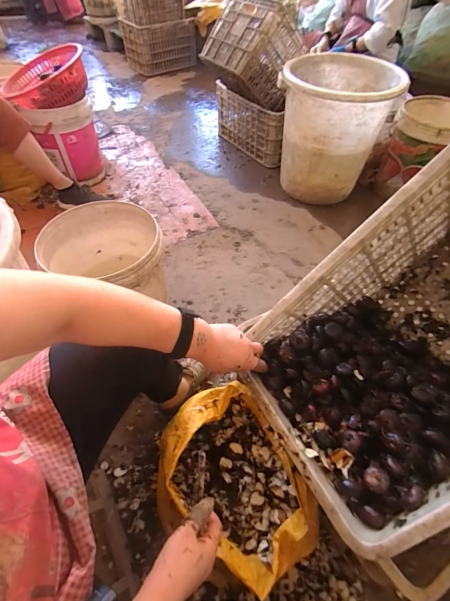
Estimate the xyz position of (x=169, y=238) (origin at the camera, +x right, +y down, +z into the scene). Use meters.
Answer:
(-0.236, -0.265, 1.333)

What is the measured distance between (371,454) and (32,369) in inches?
21.45

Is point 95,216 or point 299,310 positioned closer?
point 299,310

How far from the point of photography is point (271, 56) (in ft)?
4.65

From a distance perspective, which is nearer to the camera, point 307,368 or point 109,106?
point 307,368

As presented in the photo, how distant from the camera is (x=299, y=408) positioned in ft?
1.81

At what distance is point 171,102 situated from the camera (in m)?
2.22

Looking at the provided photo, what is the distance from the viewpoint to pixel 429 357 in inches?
25.80

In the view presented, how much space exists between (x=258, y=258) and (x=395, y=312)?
631 millimetres

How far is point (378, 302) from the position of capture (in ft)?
2.44

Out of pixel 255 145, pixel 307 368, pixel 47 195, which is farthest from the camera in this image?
pixel 255 145

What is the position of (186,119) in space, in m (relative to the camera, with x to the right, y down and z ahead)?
(-0.254, -1.201, 2.080)

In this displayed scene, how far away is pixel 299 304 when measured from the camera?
1.846 ft

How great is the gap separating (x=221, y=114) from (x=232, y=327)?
5.641 ft

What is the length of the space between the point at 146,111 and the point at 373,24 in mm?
1423

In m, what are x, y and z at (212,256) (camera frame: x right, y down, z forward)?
(-0.050, -0.177, 1.276)

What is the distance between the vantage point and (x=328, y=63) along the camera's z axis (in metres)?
1.37

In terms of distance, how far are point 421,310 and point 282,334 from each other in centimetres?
32.9

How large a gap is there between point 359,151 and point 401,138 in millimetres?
216

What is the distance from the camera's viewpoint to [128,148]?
1826 mm

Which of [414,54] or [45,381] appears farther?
[414,54]

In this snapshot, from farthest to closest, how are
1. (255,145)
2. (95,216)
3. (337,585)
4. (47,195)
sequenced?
1. (255,145)
2. (47,195)
3. (95,216)
4. (337,585)

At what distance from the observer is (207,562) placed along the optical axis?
0.39 meters
